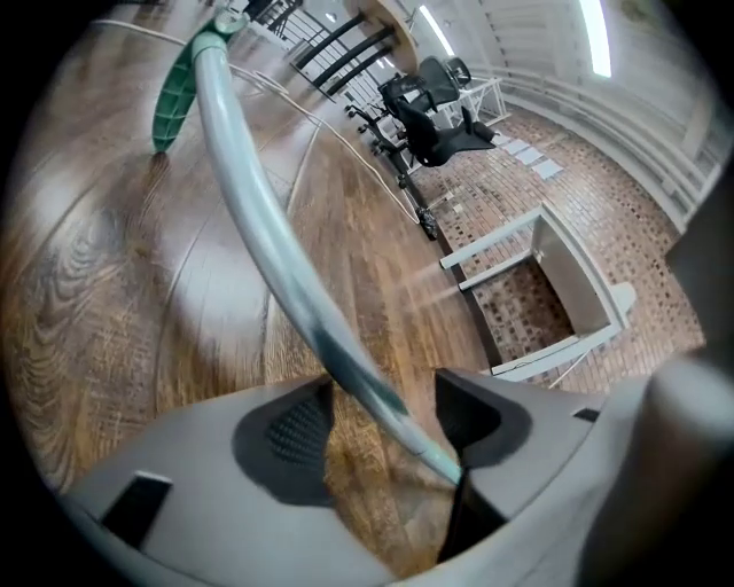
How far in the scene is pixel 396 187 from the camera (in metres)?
1.04

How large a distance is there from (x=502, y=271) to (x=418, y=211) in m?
0.81

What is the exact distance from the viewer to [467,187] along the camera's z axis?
160.5 centimetres

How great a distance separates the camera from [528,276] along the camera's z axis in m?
1.08

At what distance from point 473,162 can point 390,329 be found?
237.3 centimetres

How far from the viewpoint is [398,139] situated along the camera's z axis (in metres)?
1.13

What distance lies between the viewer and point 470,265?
1.40 metres

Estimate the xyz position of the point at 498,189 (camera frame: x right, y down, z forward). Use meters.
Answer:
(1.223, -0.998, 1.378)

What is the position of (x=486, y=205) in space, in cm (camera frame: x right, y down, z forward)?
(108.1, -81.7, 142.8)

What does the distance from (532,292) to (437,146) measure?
51.78 inches

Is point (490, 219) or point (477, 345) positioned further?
point (490, 219)

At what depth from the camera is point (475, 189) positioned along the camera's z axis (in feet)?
5.05

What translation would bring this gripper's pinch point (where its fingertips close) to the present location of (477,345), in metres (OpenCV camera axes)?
(0.595, 0.285, 0.807)

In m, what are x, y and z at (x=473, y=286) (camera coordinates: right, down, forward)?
(0.797, -0.024, 1.317)

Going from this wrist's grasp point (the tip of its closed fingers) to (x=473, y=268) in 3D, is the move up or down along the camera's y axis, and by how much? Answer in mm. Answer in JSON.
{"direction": "up", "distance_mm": 229}

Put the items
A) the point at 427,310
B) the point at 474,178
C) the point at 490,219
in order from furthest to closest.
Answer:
1. the point at 474,178
2. the point at 490,219
3. the point at 427,310

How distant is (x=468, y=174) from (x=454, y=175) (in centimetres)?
17.2

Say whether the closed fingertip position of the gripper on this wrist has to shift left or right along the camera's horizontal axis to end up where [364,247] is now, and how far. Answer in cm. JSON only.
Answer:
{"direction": "left", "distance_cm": 3.0}

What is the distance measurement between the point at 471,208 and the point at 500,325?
1162 millimetres

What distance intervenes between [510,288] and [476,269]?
325 millimetres

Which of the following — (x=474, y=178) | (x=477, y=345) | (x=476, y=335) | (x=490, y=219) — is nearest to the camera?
(x=477, y=345)

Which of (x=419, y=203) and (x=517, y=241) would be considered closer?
(x=517, y=241)

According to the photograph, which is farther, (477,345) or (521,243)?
(521,243)

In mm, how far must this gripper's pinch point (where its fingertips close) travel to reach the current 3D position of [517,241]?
1656

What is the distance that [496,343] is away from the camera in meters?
1.11

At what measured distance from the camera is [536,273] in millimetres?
1041

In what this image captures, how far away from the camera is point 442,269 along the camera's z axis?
3.063 feet
